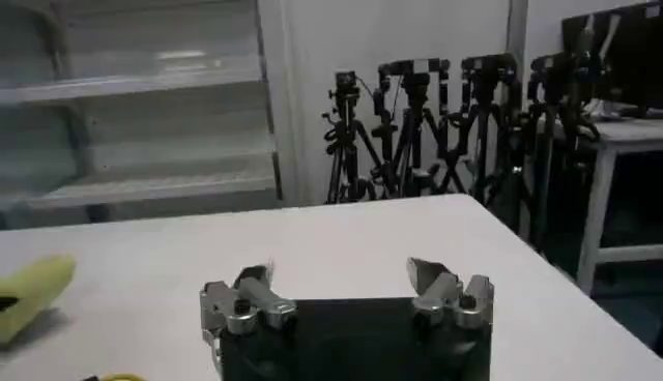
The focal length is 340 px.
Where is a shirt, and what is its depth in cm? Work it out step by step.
Position in the image: (31, 290)
Edge pixels: (11, 273), (44, 309)
Size in pixels = sqrt((44 - 11)^2 + (309 - 273)^2) = 49 px
Actual size ≈ 5.4 cm
Depth = focal length * actual size / size in pixels = 340 * 5.4 / 49 = 37.5 cm
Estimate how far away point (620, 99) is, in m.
1.359
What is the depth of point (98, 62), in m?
1.436
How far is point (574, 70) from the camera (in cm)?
114.8
